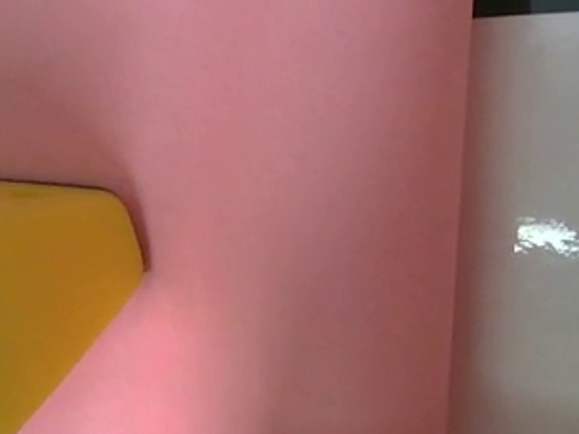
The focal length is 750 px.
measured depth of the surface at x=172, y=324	114 mm
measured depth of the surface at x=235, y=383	108 mm
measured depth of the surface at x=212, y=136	102 mm
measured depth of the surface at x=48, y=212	105 mm
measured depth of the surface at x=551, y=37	83 mm
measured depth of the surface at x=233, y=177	101 mm
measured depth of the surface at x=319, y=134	93 mm
